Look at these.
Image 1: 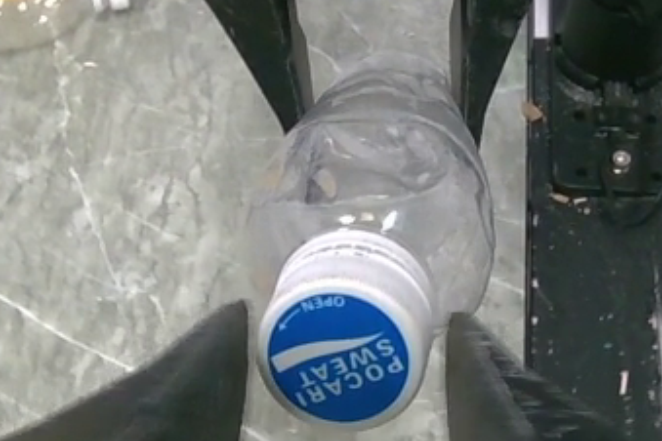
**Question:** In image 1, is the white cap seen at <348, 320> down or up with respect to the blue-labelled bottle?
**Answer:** Down

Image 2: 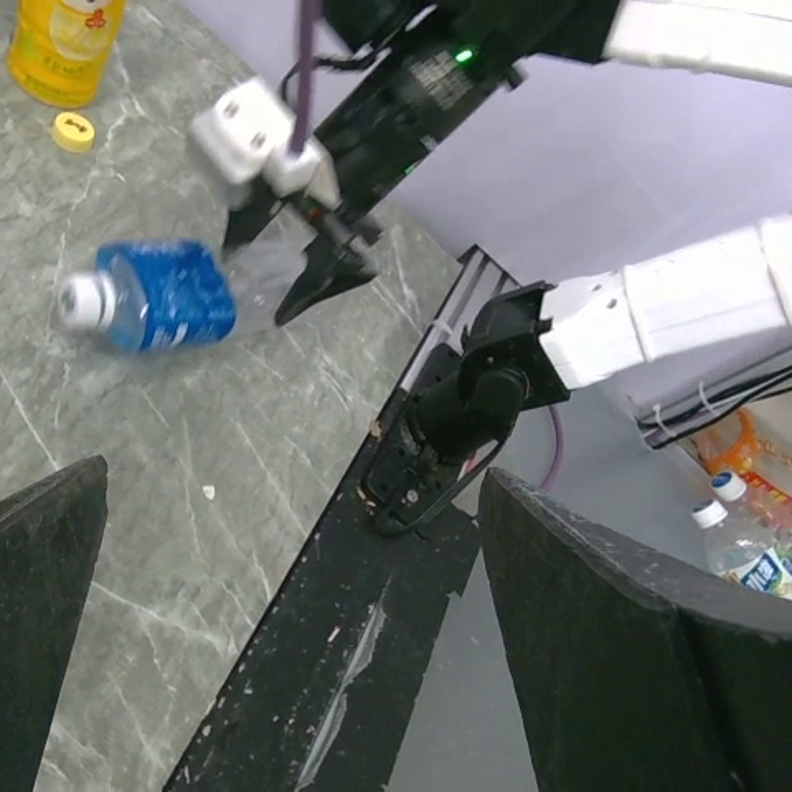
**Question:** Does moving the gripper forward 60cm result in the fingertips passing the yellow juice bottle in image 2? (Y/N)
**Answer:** Y

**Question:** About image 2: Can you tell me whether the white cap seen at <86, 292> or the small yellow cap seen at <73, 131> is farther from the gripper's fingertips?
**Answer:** The small yellow cap

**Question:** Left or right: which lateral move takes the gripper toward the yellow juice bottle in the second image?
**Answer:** Left

